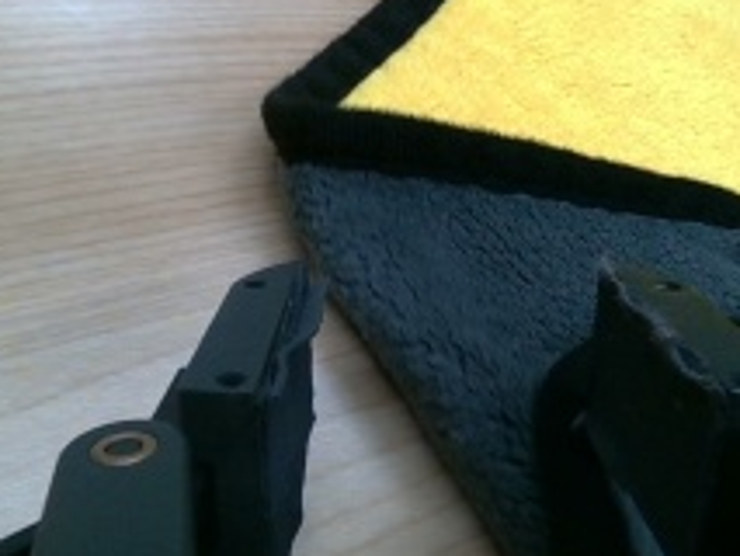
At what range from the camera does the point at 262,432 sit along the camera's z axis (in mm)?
72

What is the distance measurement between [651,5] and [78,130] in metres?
0.154

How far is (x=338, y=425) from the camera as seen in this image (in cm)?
11.9

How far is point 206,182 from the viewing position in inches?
5.29

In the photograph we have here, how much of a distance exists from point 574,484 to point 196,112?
93mm

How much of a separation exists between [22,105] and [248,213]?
0.043 meters

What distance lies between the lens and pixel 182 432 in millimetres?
73

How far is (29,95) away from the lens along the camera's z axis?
132mm

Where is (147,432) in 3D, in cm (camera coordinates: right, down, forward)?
(-2.1, 1.5, 7.2)

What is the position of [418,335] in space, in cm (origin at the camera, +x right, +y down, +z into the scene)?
(0.7, 0.9, 11.3)

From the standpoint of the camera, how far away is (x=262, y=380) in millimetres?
74

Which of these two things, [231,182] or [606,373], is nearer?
[606,373]

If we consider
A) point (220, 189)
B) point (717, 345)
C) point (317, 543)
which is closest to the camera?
point (717, 345)

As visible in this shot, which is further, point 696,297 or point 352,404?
point 352,404

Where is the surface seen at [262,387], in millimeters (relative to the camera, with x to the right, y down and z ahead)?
(-11, 11, 74)

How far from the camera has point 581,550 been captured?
0.325 feet

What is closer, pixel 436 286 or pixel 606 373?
pixel 606 373

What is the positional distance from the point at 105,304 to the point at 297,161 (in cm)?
3.9

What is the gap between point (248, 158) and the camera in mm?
138

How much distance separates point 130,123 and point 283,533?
0.279ft

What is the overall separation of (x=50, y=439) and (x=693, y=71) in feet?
0.579

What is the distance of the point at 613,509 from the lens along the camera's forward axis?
0.103 meters

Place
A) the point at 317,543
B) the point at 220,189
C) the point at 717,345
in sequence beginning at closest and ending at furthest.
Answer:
the point at 717,345, the point at 317,543, the point at 220,189
